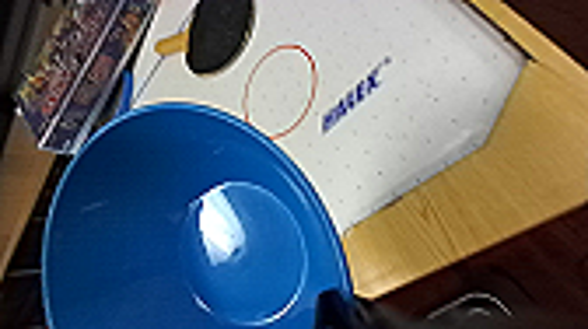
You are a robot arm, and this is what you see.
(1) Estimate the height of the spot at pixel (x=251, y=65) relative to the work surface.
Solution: 0 mm
